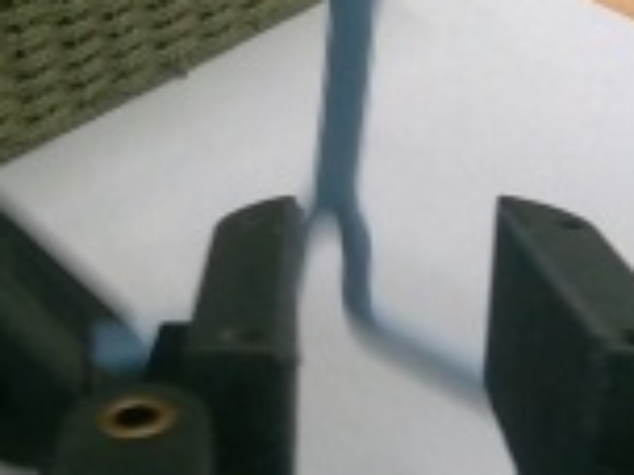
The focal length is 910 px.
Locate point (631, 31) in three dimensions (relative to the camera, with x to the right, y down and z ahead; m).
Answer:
(0.163, -0.107, 0.468)

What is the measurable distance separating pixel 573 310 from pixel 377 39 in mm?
381

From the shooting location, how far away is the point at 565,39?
46.0 centimetres

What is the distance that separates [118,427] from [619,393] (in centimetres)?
4.0

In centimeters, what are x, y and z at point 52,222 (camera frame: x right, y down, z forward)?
(-10.1, -0.5, 34.5)

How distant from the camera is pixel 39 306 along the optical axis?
130 millimetres

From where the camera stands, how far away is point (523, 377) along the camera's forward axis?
9.3 centimetres

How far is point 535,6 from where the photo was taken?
18.86 inches

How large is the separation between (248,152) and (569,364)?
310 mm

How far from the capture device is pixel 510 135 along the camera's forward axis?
1.321ft

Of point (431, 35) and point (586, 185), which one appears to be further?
point (431, 35)

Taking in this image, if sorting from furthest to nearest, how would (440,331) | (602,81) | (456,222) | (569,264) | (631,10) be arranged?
(631,10), (602,81), (456,222), (440,331), (569,264)

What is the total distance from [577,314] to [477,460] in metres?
0.221

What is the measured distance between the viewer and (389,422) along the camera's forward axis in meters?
0.295

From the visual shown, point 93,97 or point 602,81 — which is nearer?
point 93,97

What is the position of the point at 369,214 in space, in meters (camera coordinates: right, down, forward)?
(0.021, -0.009, 0.361)

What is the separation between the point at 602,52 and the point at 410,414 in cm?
24.5

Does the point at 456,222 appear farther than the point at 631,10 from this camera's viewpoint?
No

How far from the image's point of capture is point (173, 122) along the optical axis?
39.1 centimetres

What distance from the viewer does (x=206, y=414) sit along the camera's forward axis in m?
0.070

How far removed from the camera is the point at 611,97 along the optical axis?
427mm

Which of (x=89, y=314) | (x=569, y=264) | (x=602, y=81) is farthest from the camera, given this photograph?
(x=602, y=81)

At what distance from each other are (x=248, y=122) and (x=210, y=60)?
1.92 inches
